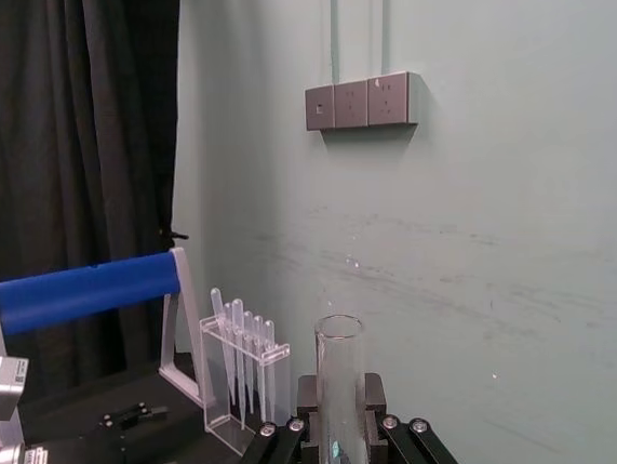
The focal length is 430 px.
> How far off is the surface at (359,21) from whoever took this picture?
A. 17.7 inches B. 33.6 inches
B
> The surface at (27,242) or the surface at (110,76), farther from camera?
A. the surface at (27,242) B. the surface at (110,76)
A
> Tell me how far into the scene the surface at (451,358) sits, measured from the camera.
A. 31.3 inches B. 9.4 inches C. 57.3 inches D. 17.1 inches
A
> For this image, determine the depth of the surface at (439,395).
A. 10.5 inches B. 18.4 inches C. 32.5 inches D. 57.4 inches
C
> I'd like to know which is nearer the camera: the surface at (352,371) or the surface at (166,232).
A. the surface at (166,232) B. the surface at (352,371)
B
